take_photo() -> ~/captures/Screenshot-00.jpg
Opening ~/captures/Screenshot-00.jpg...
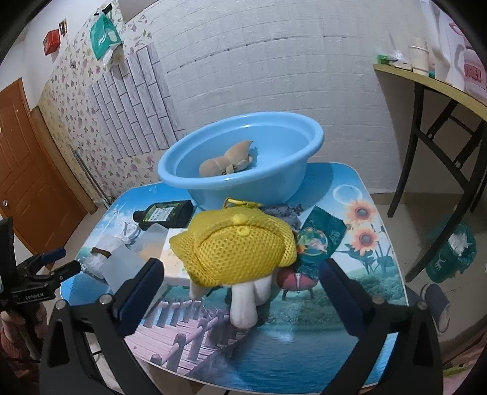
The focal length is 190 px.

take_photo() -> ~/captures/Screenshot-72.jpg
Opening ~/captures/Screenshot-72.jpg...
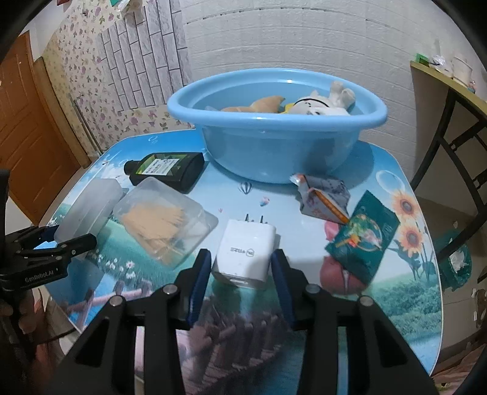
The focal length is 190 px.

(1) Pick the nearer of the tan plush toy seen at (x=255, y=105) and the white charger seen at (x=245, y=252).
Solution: white charger
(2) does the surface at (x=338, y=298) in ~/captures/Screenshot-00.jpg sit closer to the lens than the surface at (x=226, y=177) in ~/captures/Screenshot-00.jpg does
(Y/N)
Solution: Y
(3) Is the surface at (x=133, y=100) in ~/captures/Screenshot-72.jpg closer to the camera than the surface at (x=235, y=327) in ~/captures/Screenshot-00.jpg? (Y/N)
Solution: N
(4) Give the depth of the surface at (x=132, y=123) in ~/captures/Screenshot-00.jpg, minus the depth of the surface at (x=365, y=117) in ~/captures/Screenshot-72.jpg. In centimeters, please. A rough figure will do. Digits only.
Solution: 77
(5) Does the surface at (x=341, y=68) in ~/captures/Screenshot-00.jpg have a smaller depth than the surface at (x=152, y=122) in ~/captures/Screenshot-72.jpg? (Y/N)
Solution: Y
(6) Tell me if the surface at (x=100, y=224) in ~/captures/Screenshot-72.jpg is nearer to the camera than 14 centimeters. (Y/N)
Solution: N
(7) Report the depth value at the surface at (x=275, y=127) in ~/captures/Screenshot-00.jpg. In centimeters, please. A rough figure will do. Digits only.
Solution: 34
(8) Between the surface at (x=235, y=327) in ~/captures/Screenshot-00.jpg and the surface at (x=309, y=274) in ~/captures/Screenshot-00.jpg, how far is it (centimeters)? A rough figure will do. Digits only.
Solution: 9
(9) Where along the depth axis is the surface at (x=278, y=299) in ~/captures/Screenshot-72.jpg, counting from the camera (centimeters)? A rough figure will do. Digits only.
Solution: 12
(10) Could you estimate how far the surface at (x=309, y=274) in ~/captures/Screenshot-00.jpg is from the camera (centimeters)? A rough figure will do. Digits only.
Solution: 18
